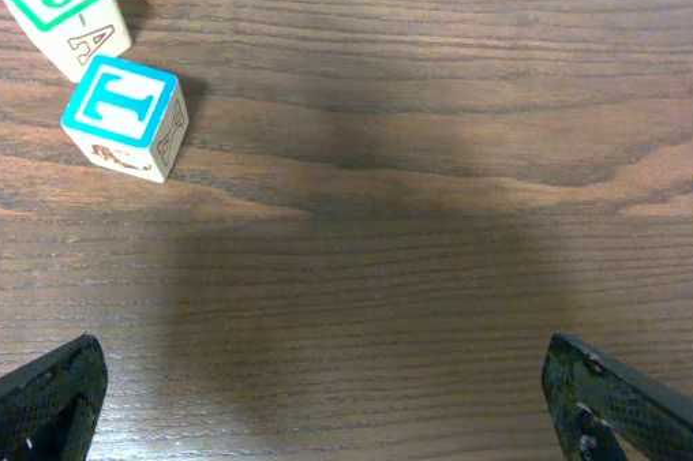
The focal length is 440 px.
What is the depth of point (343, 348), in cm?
16.3
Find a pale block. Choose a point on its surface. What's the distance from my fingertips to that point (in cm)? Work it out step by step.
Where the fingertips would meet: pixel (315, 376), depth ≈ 9.5 cm
Pale block: pixel (124, 115), depth ≈ 14.9 cm
Ahead = object depth - fingertip depth = 14.9 - 9.5 = 5.4 cm
Right of the fingertips ≈ -6.5 cm
Down from the fingertips ≈ -6.8 cm
Straight-line distance = sqrt(ahead^2 + right^2 + down^2) = sqrt(5.4^2 + (-6.5)^2 + (-6.8)^2) = 10.8 cm
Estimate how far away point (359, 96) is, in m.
0.20
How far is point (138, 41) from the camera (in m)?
0.19
